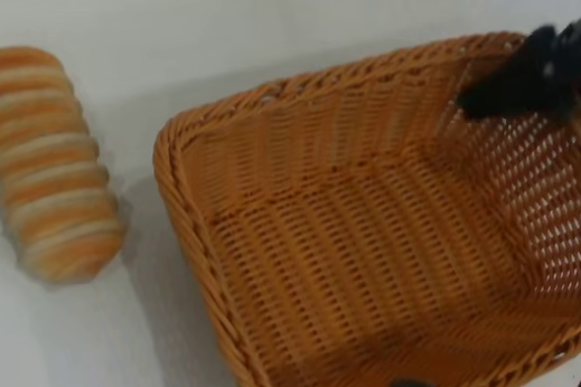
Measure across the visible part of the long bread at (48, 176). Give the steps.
Physical size ~ 14.4 cm
Opposite edges: (5, 48), (83, 280)
Apparent size = sqrt((83 - 5)**2 + (280 - 48)**2) = 245 px
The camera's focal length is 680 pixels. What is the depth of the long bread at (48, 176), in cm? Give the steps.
Distance = focal length * physical size / apparent size = 680 * 14.4 / 245 = 40.0 cm
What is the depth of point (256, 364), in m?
0.327
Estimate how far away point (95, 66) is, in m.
0.460
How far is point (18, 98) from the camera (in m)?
0.393
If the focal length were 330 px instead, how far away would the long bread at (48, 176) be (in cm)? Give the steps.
Distance = focal length * physical size / apparent size = 330 * 14.4 / 245 = 19.4 cm
